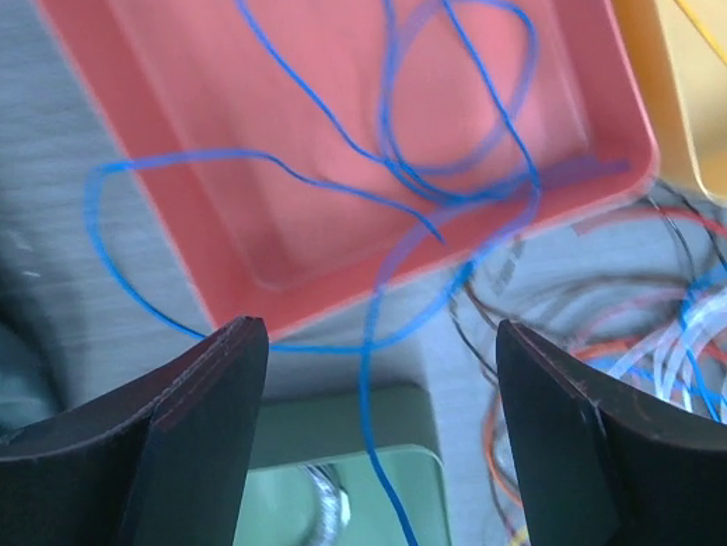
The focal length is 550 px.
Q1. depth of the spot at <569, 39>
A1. 22.8 centimeters

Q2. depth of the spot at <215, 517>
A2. 10.6 centimeters

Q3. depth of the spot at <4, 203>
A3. 27.2 centimeters

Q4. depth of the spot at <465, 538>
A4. 32.2 centimeters

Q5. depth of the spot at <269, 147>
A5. 25.6 centimeters

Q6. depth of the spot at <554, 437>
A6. 9.5 centimeters

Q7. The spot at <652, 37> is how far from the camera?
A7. 18.5 centimeters

